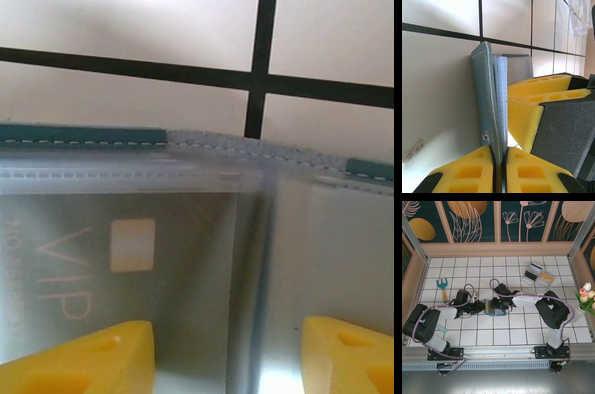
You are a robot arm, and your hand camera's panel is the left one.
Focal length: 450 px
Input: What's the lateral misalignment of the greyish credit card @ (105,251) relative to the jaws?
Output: Roughly 0.024 metres left for the greyish credit card @ (105,251).
